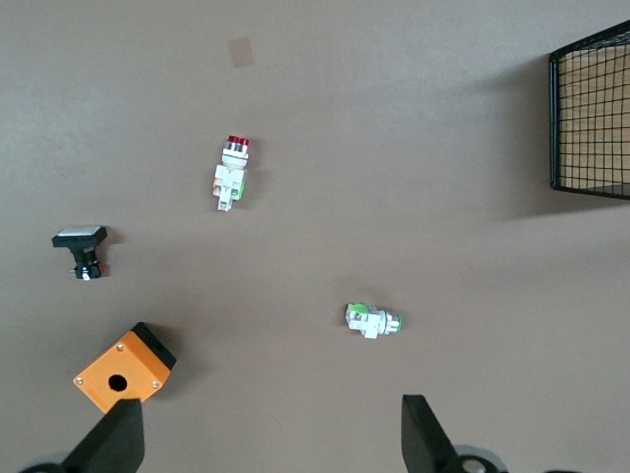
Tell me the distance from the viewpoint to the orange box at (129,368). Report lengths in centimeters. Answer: The orange box at (129,368) appears at a camera distance of 48.2 centimeters.
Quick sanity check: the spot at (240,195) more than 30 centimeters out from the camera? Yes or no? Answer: yes
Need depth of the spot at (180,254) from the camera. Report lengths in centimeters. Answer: Relative to the camera, the spot at (180,254) sits at a depth of 52.6 centimeters.
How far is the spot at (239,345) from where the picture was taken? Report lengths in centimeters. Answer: In camera coordinates, the spot at (239,345) has a depth of 55.2 centimeters.
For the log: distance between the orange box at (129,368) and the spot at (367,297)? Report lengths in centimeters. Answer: The segment joining the orange box at (129,368) and the spot at (367,297) has a length of 28.9 centimeters.
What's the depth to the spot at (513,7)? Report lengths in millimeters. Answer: The estimated depth of the spot at (513,7) from the camera is 489 millimeters.
